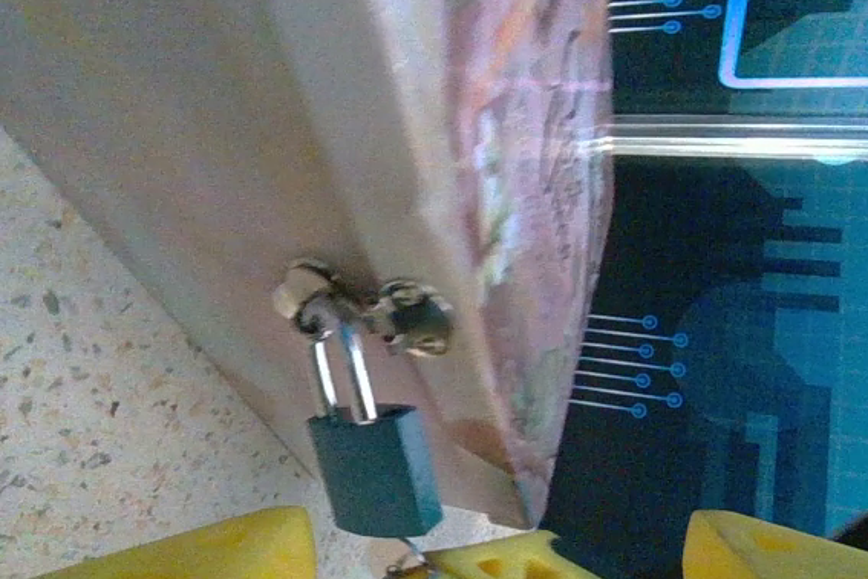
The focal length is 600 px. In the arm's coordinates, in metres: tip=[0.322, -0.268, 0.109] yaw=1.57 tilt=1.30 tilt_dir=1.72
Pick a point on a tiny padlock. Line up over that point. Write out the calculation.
Tiny padlock: pixel (372, 448)
Spot straight below the gripper: (28, 445)
Error right in the image ≈ 0.013 m
Error up in the image ≈ 0.004 m
Image right, in the arm's axes = (cos(yaw), sin(yaw)) = (cos(1.57), sin(1.57)) = (0.001, 1.000)
Image up, in the arm's axes = (-sin(yaw), cos(yaw)) = (-1.000, 0.001)
Move = error right · image right + error up · image up = 0.013 · (0.001, 1.000) + 0.004 · (-1.000, 0.001) = (-0.004, 0.013) m
Goal = tip + move = (0.322, -0.268) + (-0.004, 0.013) = (0.318, -0.255) m
Length of the move = √((-0.004)² + 0.013²) = 0.014 m
Lined up before moving (within 0.02 m)? 0.014 < 0.02, so yes
